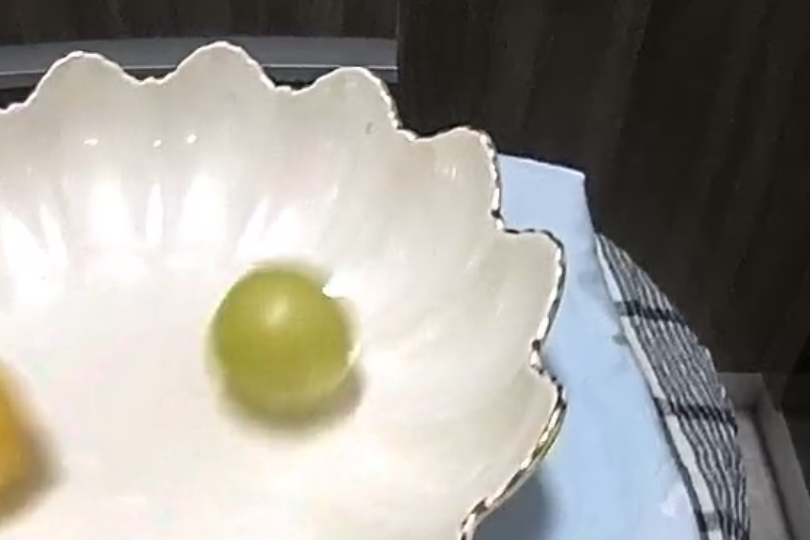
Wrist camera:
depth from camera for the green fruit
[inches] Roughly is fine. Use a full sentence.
The green fruit sits 11 inches from the camera.
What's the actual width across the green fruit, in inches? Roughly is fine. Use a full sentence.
From the image, the width of the green fruit is estimated at 2 inches.
